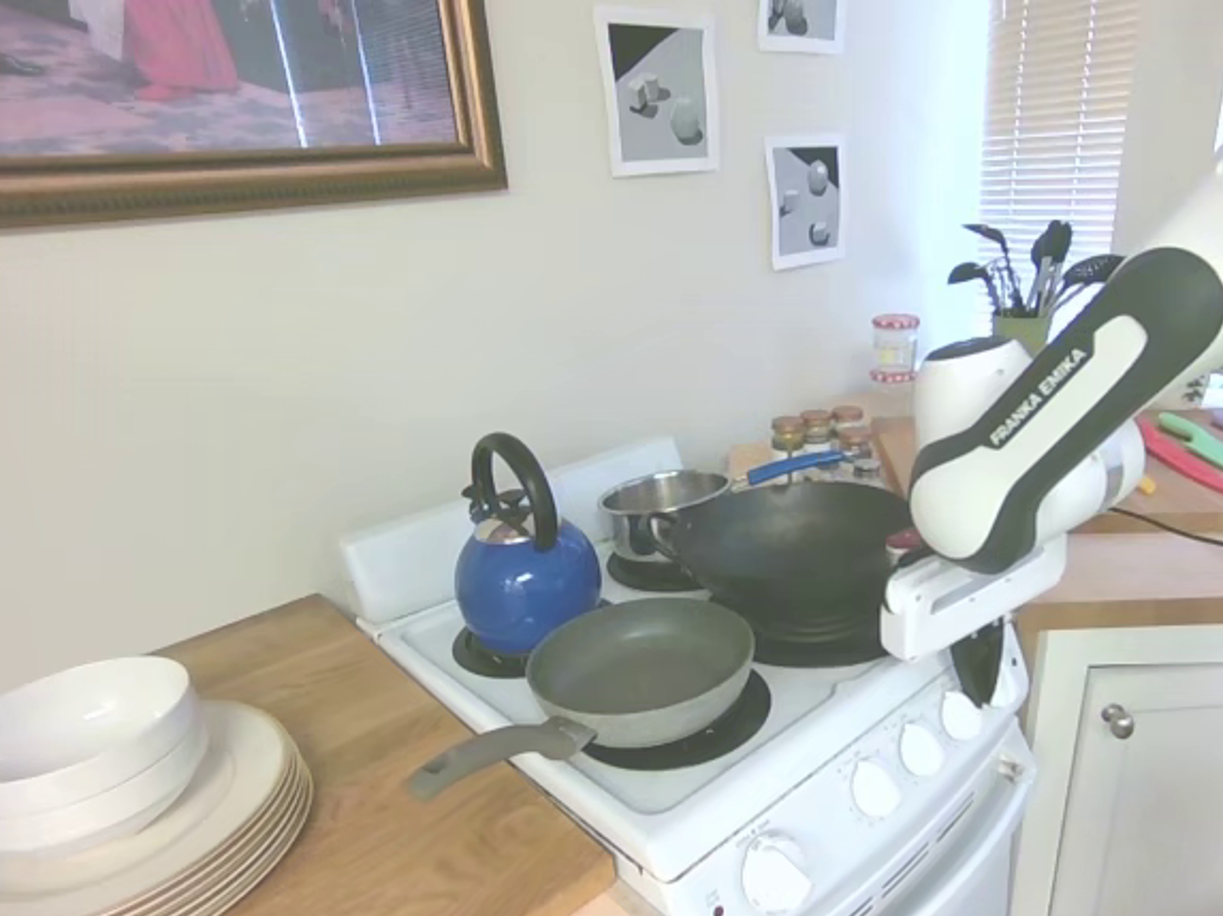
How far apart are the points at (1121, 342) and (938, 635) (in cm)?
33.3
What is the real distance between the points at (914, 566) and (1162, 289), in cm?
32.2
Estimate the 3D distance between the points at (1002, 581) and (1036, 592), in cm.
5.1
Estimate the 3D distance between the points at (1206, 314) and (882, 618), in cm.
36.8
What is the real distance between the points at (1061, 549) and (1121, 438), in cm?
20.5
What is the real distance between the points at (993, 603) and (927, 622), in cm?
7.8
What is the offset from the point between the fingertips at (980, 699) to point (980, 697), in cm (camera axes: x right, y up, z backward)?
-0.7, 0.6, 1.8
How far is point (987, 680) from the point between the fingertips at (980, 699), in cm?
3.1
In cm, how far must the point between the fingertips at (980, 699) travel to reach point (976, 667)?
5.3
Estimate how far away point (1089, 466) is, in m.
0.564
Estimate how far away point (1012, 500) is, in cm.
52.5
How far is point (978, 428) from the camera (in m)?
0.533
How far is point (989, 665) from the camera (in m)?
0.773
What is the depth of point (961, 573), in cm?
70.7
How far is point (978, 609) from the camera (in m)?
0.732
